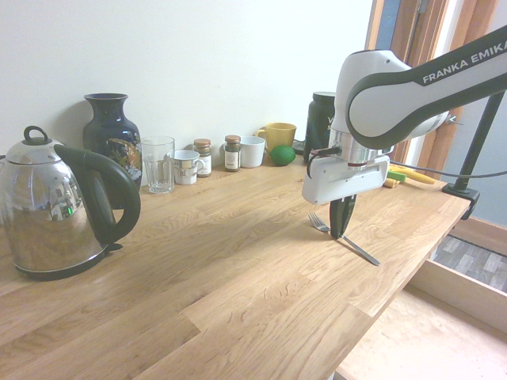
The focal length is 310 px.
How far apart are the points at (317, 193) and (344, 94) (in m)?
0.172
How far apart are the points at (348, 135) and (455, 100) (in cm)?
19.3
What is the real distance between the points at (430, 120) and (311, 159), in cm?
18.2
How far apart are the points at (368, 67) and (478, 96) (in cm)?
18.7
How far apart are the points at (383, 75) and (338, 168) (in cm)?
18.9
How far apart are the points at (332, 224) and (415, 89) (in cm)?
33.3
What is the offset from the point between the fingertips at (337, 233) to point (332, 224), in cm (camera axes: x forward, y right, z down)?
-1.0, -1.4, -2.1
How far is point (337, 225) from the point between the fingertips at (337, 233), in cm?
3.4
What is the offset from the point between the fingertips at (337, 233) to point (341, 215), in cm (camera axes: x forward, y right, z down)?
-3.3, -0.1, -4.1
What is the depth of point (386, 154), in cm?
59.4
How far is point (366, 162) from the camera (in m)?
0.565
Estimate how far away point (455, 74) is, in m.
0.338
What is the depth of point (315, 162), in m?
0.533
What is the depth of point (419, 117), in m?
0.371
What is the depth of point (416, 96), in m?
0.365
